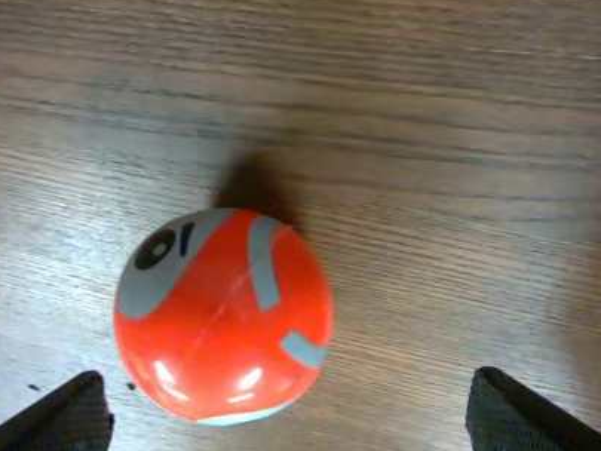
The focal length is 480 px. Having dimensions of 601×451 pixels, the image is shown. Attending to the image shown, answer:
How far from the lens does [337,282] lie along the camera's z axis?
0.159 m

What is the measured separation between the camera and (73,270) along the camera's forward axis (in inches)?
7.21

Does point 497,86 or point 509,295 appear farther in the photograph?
point 509,295

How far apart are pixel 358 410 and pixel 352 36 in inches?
5.36

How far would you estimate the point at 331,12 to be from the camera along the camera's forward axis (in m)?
0.120

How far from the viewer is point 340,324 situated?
168mm

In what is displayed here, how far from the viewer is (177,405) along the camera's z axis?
11.7 centimetres

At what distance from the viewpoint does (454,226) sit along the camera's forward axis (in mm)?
140

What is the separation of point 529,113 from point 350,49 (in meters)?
0.048

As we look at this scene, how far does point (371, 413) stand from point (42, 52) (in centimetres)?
16.8

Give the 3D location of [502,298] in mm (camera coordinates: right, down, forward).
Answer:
(62, 23, 148)

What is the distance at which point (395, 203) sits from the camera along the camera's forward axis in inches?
5.55

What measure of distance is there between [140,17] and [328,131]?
0.060 metres

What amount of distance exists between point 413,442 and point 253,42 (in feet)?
0.517

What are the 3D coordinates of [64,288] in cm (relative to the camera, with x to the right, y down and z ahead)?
(-9.4, 2.5, 18.9)

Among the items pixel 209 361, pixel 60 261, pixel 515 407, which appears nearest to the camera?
pixel 515 407

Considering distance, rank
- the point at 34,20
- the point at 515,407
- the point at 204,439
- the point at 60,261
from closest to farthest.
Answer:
the point at 515,407 < the point at 34,20 < the point at 60,261 < the point at 204,439

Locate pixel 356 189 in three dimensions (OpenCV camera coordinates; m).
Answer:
(0.016, -0.011, 0.142)

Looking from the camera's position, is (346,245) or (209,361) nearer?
(209,361)

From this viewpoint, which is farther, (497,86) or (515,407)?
(497,86)

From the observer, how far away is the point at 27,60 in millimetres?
144

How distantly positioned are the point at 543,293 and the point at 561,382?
0.037 metres

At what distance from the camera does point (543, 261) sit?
13.9 cm
